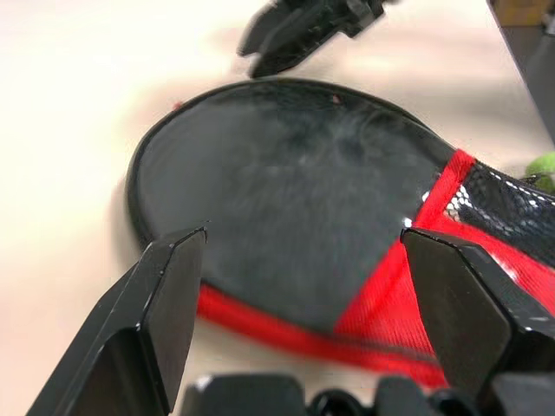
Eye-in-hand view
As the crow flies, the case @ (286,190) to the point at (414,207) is 6.2 centimeters.
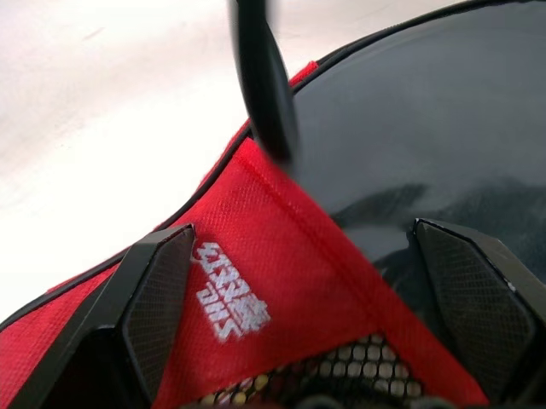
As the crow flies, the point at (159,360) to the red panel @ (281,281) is 3.7 centimeters.
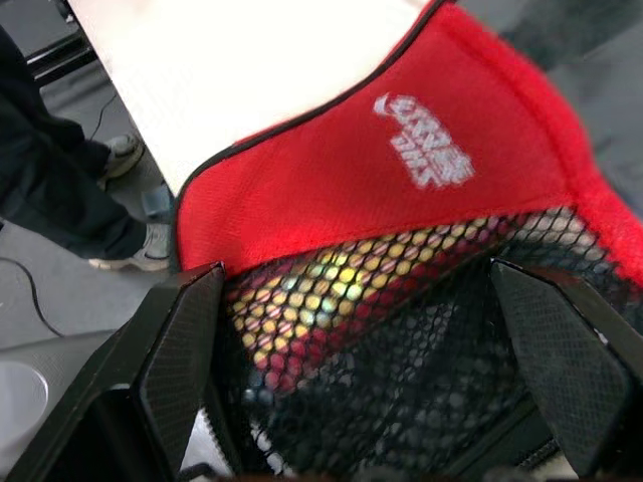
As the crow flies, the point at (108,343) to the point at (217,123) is 10.2 centimeters.
